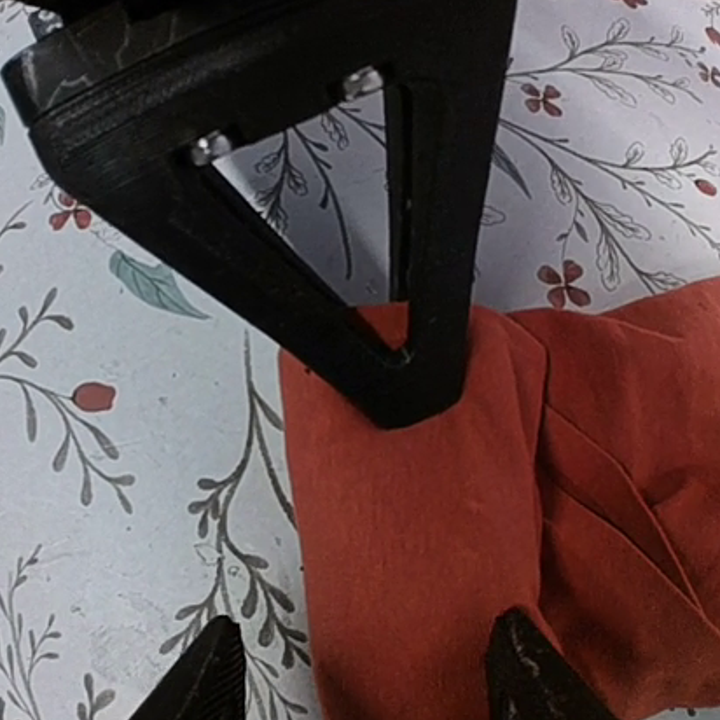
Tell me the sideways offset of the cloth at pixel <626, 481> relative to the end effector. Roughly 5.5 centimetres to the right for the cloth at pixel <626, 481>.
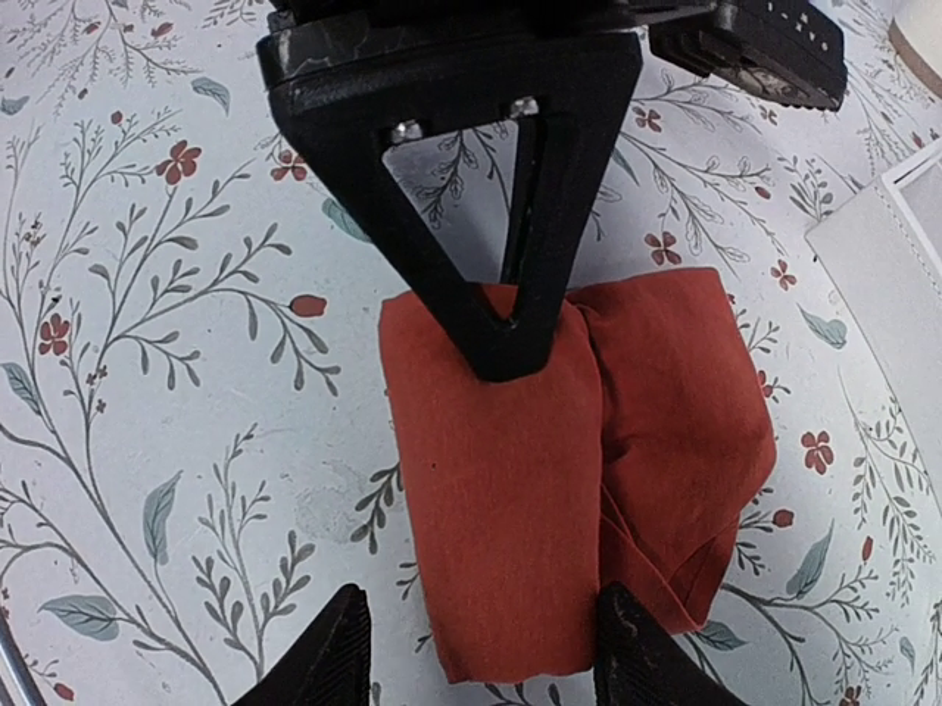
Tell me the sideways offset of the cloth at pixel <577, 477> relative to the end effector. Roughly 2.2 centimetres to the right for the cloth at pixel <577, 477>.
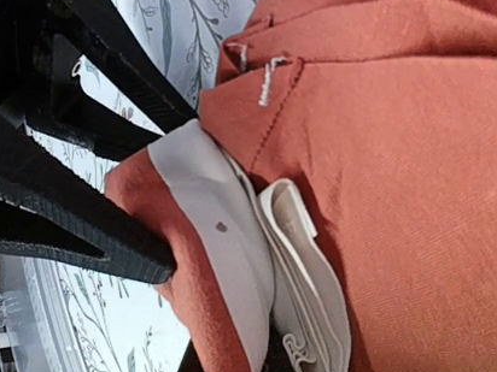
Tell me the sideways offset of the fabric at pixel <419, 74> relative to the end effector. Roughly 2.7 centimetres to the right for the fabric at pixel <419, 74>.
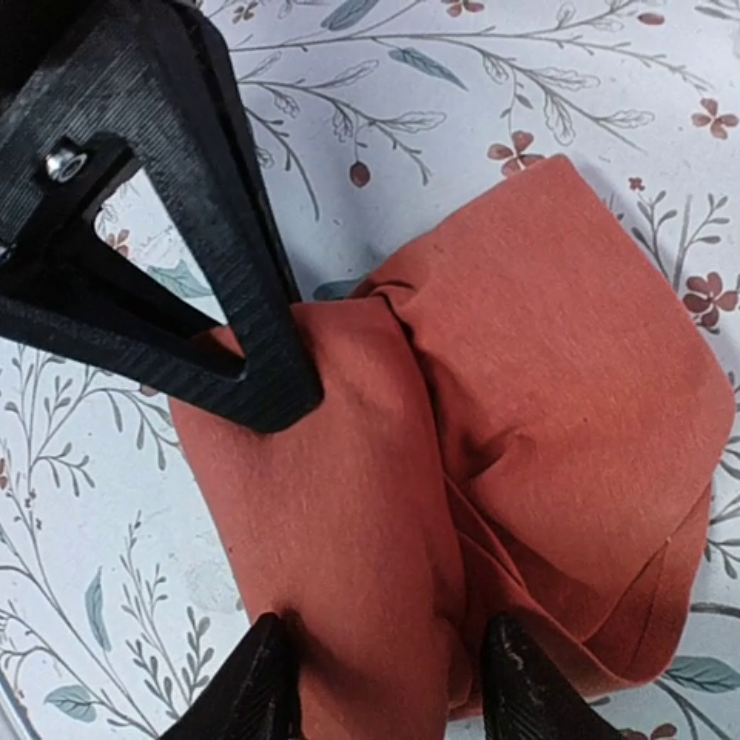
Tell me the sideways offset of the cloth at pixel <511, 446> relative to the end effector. Roughly 2.5 centimetres to the right for the cloth at pixel <511, 446>.
